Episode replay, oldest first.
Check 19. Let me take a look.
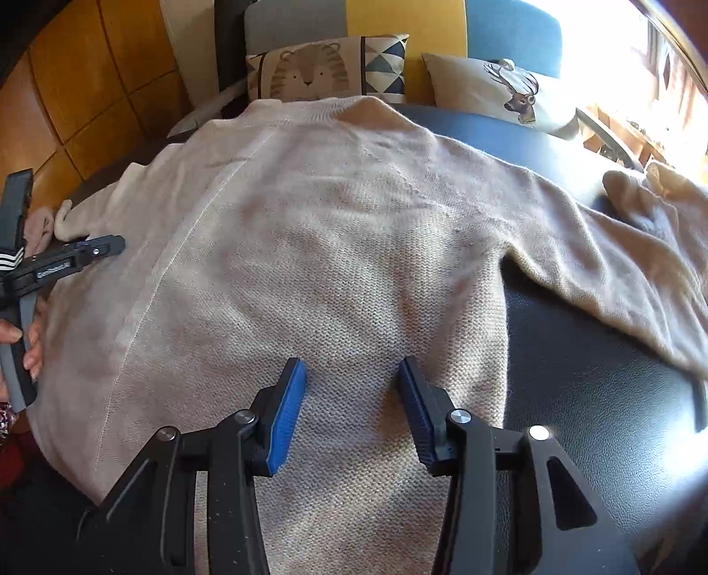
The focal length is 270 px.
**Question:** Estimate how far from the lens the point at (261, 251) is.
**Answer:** about 0.164 meters

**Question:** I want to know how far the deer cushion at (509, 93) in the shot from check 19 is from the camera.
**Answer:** about 0.490 meters

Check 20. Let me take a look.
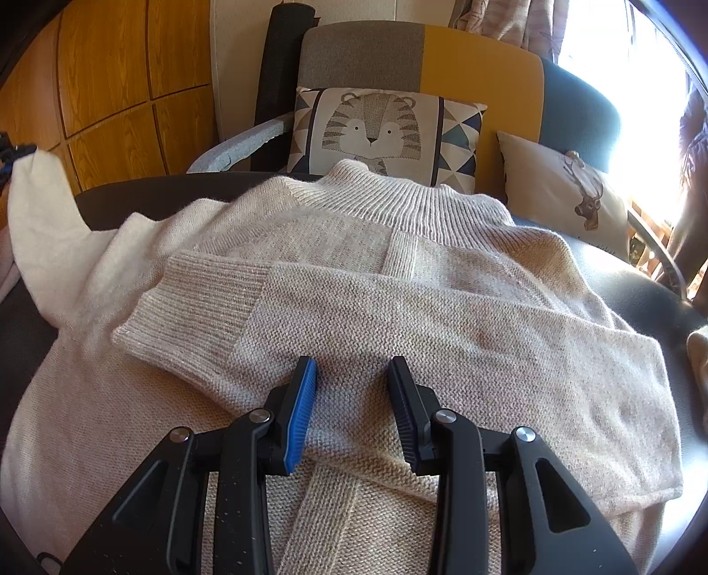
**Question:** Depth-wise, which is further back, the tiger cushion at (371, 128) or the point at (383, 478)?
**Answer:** the tiger cushion at (371, 128)

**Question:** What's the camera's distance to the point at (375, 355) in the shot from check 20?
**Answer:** about 0.124 meters

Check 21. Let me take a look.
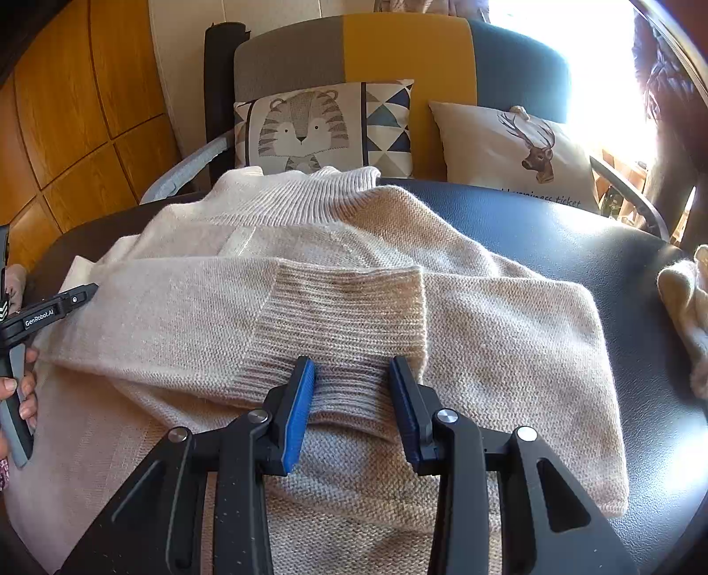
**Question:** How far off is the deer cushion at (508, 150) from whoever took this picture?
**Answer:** about 0.509 meters

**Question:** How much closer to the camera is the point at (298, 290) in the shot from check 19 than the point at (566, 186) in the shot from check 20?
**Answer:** 0.350 meters

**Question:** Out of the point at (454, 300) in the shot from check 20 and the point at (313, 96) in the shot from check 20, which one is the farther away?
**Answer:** the point at (313, 96) in the shot from check 20

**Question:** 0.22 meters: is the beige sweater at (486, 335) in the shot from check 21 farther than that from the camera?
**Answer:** no

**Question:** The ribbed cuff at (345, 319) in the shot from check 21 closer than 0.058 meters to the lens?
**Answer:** no

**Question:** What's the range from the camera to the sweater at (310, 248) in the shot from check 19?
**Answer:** about 0.160 meters

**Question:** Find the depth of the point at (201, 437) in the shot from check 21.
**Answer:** about 0.070 meters

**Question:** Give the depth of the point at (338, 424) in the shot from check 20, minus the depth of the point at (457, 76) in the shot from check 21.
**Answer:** -0.427 meters

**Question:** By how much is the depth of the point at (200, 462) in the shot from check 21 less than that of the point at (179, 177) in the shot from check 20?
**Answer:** 0.280 meters

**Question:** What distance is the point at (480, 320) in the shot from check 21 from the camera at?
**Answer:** about 0.127 meters

